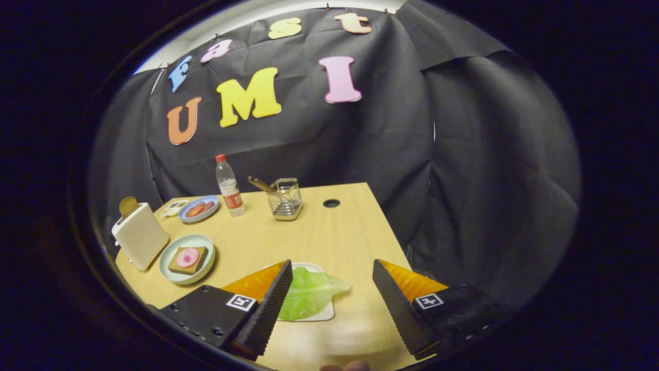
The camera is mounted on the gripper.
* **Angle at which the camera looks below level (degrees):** 25°
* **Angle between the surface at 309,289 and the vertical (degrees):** 85°
